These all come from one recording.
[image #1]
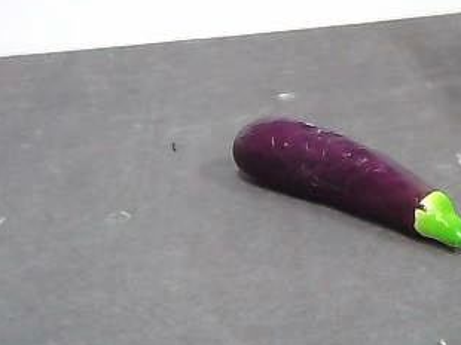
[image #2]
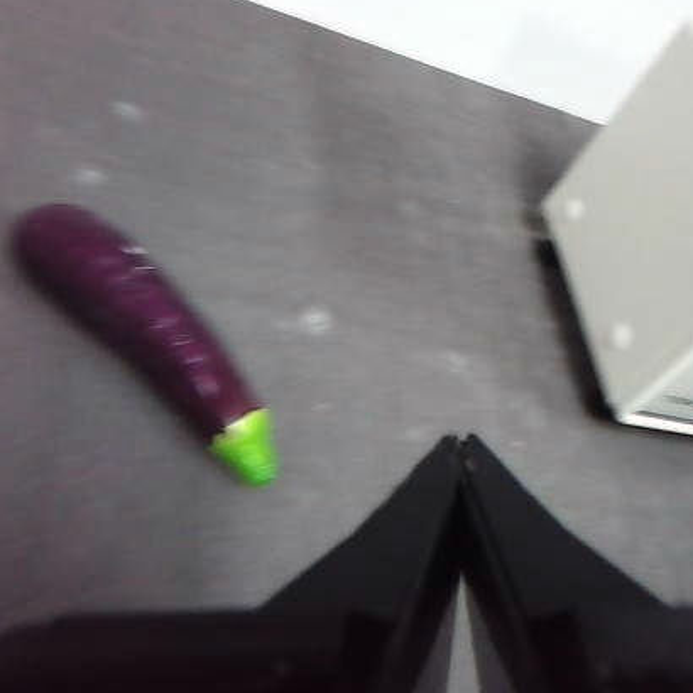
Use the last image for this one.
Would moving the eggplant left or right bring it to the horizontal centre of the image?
right
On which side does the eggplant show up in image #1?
right
